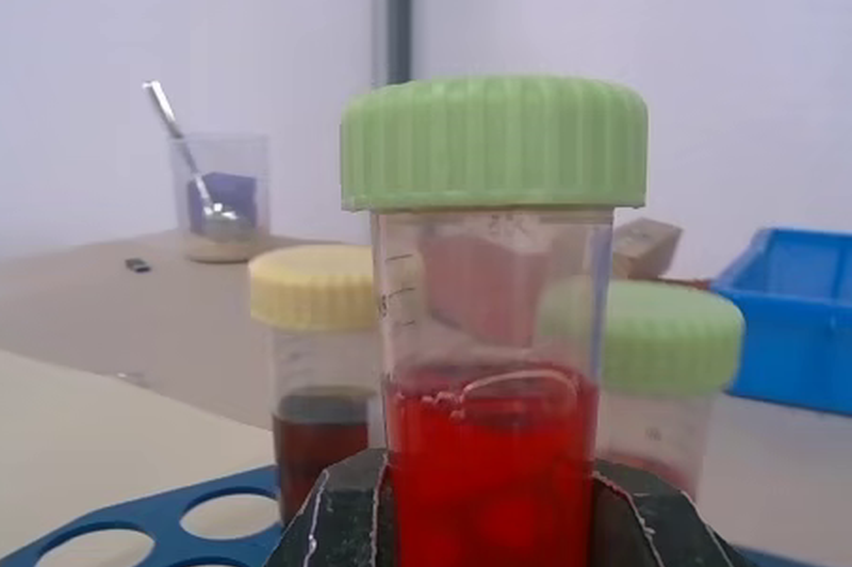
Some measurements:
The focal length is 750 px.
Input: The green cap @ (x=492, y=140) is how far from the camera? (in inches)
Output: 2.7
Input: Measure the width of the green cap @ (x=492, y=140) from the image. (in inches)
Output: 0.5
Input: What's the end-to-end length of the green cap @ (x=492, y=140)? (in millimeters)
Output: 32
